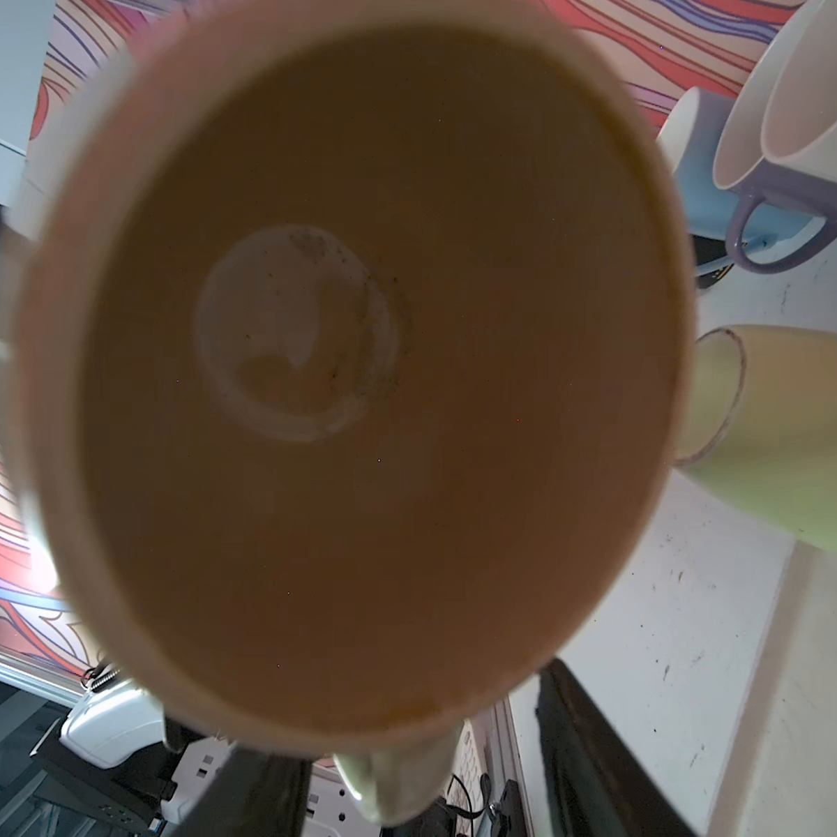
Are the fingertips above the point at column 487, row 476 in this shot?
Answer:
no
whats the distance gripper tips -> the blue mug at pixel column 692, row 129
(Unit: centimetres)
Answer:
36.3
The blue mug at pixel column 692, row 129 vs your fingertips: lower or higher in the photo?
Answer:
higher
